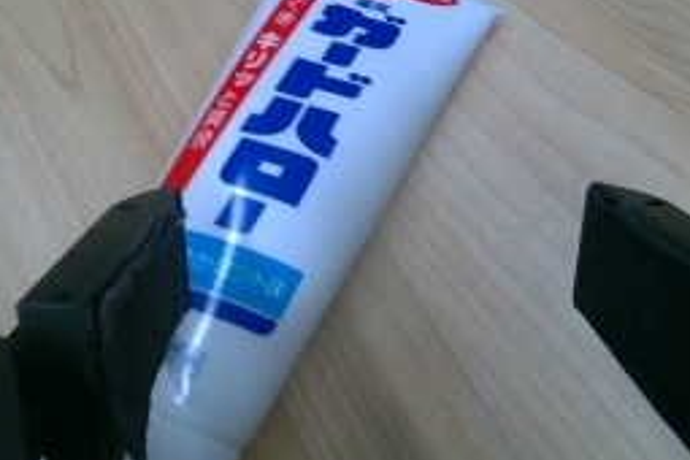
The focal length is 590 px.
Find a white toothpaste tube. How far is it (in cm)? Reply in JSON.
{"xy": [363, 36], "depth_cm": 14.4}
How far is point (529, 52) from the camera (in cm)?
16.4
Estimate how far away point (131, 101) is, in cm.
15.9
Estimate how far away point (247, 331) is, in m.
0.11
